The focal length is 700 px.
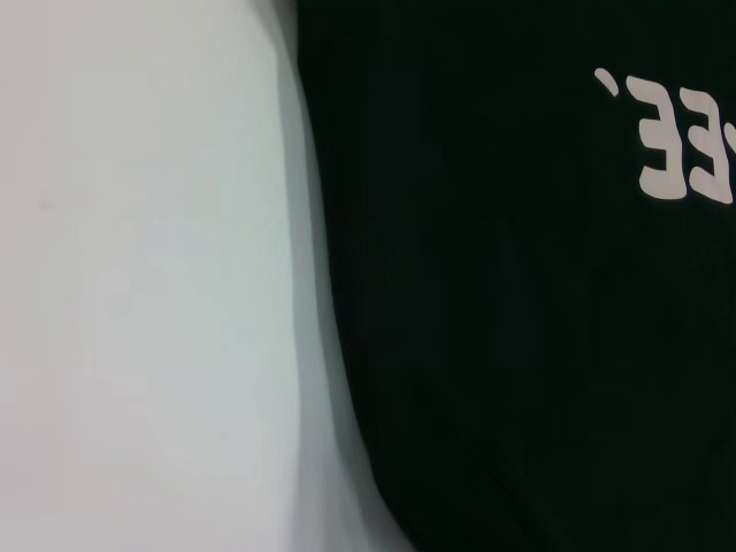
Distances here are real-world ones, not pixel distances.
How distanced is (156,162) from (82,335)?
0.047 meters

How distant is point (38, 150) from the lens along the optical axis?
0.162m

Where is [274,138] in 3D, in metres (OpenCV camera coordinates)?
(-0.024, -0.040, 0.199)

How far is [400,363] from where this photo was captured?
201 mm

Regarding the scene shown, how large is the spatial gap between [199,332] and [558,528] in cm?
13.1

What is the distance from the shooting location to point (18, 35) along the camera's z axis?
165 mm

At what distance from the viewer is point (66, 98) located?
16.8 centimetres

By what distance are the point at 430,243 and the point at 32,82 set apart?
0.382 ft

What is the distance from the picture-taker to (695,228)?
1.015ft

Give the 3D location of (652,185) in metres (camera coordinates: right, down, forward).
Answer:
(0.123, -0.040, 0.297)

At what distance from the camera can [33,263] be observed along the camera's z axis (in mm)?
157

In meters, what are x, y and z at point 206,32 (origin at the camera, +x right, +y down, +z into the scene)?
(-0.042, -0.068, 0.193)

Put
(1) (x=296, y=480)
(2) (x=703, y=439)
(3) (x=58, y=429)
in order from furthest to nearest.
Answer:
(2) (x=703, y=439), (1) (x=296, y=480), (3) (x=58, y=429)

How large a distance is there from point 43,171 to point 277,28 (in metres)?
0.083

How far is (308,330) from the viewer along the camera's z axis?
19.3cm

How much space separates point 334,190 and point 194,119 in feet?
0.143

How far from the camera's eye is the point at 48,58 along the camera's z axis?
16.8 cm

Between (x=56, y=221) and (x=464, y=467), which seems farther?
(x=464, y=467)

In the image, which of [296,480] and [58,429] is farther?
[296,480]

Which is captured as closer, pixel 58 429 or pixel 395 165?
pixel 58 429

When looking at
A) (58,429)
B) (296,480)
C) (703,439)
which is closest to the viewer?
(58,429)

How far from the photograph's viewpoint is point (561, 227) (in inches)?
10.19

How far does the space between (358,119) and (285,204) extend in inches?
1.36
